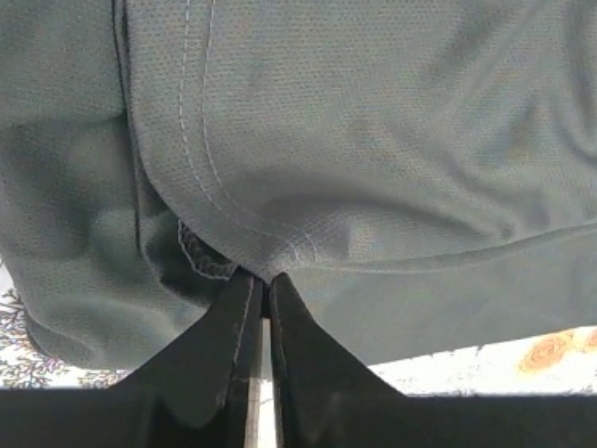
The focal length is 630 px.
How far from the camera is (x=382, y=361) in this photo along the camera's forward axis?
10.79 inches

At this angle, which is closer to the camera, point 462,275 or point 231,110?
point 231,110

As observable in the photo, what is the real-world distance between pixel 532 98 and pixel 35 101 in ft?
0.498

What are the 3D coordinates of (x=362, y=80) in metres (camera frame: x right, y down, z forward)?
(0.018, -0.040, 0.174)

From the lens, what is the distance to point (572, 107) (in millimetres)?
213

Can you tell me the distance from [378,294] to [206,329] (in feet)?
0.501

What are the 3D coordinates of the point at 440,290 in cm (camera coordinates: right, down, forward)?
(5.8, 2.7, 26.1)

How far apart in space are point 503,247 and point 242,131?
0.134 m

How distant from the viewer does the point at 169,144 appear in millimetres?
162

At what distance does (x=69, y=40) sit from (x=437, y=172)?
123 millimetres

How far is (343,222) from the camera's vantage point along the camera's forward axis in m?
0.201

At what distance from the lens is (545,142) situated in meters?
0.219

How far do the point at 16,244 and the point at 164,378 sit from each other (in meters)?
0.096

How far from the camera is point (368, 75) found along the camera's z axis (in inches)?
6.85

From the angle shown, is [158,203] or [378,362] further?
[378,362]

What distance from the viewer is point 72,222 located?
0.163m

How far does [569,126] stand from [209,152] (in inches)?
5.03

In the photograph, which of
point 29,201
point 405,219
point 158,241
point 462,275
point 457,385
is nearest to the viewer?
point 29,201

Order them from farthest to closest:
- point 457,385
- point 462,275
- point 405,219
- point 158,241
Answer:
point 457,385, point 462,275, point 405,219, point 158,241

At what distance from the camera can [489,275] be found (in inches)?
10.42

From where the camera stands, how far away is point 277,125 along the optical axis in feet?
0.561

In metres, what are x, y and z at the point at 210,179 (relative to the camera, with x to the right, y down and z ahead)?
(-0.025, -0.013, 0.174)

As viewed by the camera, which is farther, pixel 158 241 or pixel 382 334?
pixel 382 334
